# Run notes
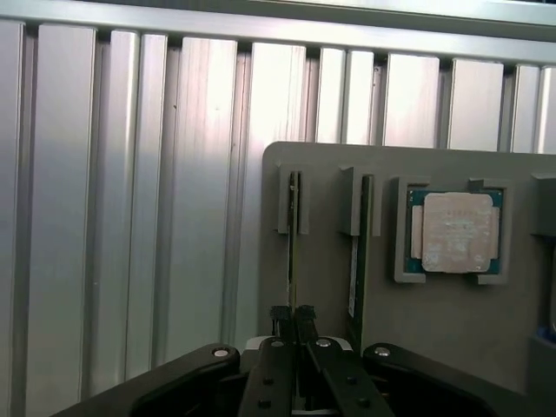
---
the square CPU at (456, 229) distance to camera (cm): 18
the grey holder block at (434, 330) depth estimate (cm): 20
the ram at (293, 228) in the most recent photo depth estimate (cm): 17
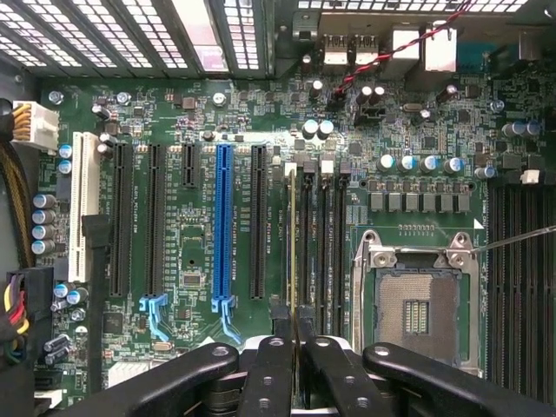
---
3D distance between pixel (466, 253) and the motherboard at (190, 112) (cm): 19
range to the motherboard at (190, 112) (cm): 21
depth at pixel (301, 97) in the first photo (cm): 20
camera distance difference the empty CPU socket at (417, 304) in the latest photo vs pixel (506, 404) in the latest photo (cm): 13
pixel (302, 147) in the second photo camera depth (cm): 21
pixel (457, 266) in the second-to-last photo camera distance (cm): 18
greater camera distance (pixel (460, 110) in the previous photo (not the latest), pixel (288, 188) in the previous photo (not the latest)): pixel (460, 110) in the previous photo (not the latest)
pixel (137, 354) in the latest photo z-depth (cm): 21
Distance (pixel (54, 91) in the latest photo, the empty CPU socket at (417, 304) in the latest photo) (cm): 26
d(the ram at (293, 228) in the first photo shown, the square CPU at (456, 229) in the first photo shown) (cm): 9
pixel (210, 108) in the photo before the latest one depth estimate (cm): 20
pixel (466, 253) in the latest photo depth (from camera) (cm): 20
